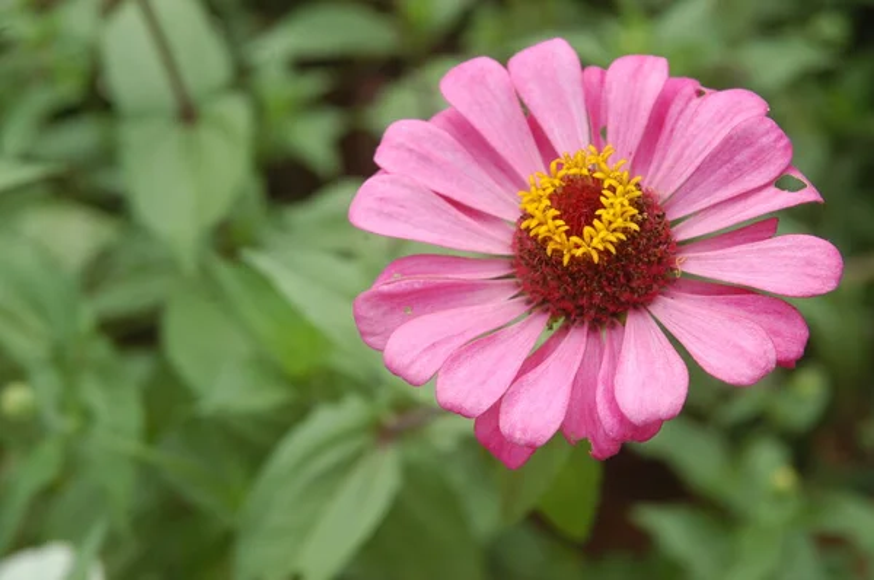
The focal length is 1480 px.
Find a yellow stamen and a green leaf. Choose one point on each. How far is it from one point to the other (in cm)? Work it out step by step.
Yellow stamen: pixel (605, 216), depth: about 19.1 cm
Green leaf: pixel (187, 172), depth: about 26.7 cm
Gap in the image plane: about 6.8 cm
Depth gap = 26.7 - 19.1 = 7.6 cm
Total distance = sqrt(gap in the image plane^2 + depth gap^2) = sqrt(6.8^2 + 7.6^2) = 10.2 cm
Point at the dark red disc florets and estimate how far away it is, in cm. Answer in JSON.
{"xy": [603, 276], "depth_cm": 19.3}
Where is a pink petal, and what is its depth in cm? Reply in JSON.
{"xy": [774, 265], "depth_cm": 17.7}
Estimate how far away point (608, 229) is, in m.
0.19
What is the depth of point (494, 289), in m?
0.20
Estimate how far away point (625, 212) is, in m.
0.19
